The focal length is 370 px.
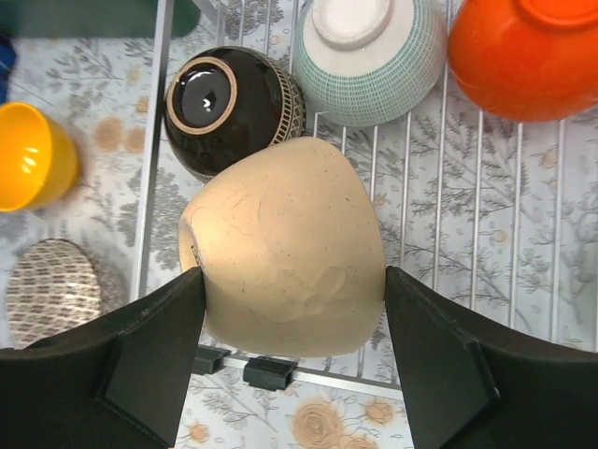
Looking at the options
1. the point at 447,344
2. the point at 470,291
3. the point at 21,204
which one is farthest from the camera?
the point at 21,204

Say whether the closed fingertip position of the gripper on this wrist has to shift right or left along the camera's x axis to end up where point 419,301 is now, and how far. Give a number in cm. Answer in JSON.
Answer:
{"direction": "right", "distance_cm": 3.6}

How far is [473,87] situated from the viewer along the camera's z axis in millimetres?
234

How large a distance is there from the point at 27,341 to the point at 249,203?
0.338 metres

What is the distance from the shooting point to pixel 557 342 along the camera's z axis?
26.2cm

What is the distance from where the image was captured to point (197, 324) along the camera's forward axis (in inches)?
5.19

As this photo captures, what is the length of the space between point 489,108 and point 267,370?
224 millimetres

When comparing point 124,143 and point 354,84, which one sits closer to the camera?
point 354,84

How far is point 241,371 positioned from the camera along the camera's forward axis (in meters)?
0.335

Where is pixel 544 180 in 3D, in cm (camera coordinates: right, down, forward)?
(18.2, -3.6, 27.0)

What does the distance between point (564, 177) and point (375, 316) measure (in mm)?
217

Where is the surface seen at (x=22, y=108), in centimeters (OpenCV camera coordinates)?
(-28.0, -12.1, 36.7)

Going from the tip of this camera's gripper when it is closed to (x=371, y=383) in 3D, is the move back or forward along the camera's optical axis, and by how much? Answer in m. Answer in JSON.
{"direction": "forward", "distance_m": 0.087}

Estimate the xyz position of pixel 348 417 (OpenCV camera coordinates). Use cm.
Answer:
(4.1, 15.7, 30.3)

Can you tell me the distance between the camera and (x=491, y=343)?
7.2 centimetres

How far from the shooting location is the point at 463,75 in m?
0.235

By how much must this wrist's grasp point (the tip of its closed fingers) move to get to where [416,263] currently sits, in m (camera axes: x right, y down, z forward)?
(0.095, 0.009, 0.145)

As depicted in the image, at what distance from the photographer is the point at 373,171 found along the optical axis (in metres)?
0.304

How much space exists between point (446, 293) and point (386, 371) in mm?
80

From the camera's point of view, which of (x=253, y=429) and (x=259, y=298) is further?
(x=253, y=429)

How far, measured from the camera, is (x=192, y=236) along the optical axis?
0.143 m

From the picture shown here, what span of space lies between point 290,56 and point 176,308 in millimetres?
295

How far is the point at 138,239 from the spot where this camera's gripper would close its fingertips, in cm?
16.1

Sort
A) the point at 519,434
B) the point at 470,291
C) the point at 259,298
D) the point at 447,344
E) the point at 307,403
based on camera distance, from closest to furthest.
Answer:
the point at 519,434
the point at 447,344
the point at 259,298
the point at 470,291
the point at 307,403

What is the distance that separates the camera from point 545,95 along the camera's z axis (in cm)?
20.9

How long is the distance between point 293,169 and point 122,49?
0.373 metres

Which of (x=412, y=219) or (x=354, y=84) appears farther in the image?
(x=412, y=219)
